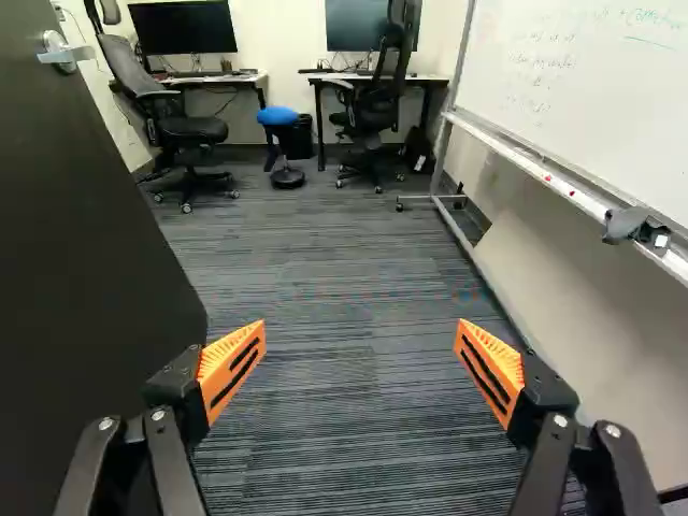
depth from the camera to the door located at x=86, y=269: 52.2 centimeters
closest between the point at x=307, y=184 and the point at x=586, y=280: The point at x=586, y=280
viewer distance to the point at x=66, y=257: 47.4 centimeters
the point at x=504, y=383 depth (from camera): 12.3 centimeters
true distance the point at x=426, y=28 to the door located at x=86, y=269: 318.2 centimeters
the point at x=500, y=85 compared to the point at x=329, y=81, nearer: The point at x=500, y=85
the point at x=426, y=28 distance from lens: 237.4 centimeters
